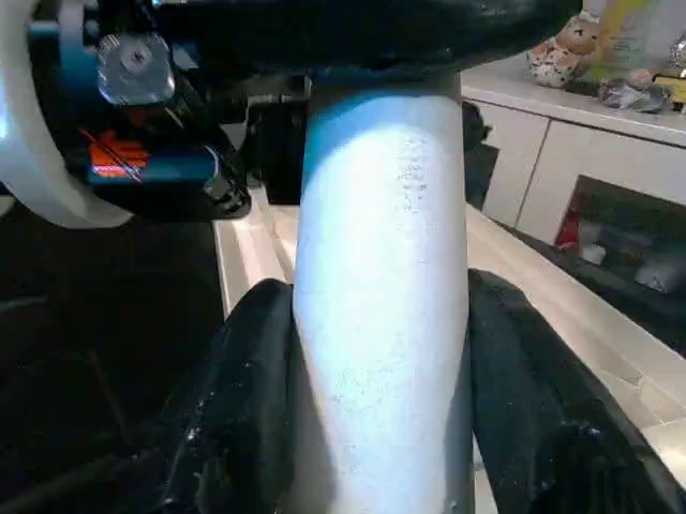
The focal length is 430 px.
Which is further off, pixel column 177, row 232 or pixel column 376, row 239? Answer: Pixel column 177, row 232 is farther.
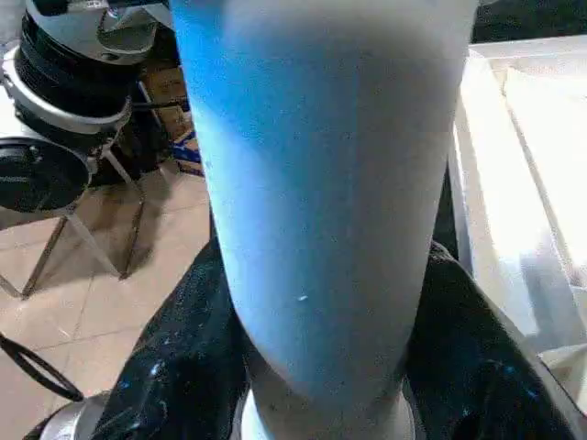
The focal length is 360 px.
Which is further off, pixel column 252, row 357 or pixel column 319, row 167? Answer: Pixel column 252, row 357 is farther.
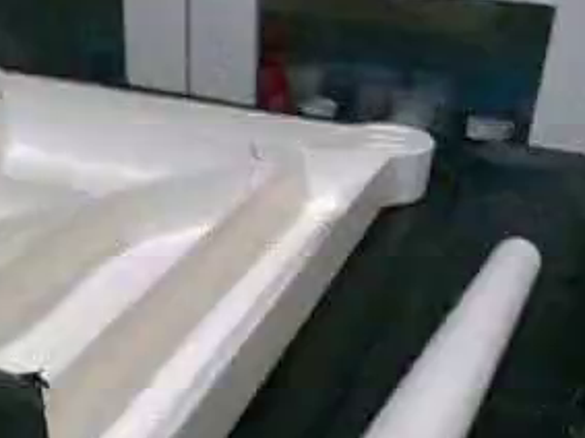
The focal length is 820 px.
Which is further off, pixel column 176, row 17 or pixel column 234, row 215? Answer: Pixel column 176, row 17 is farther.
